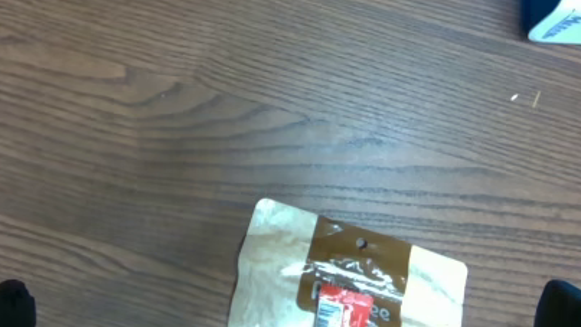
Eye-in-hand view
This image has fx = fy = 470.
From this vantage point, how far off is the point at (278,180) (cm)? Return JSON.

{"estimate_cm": 32.9}

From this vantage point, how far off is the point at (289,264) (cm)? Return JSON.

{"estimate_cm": 31.4}

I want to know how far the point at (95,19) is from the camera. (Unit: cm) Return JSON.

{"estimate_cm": 32.2}

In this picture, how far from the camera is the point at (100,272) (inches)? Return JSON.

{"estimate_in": 12.7}

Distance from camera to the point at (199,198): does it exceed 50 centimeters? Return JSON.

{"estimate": false}

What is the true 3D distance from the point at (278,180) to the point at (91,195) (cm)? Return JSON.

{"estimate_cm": 13.1}

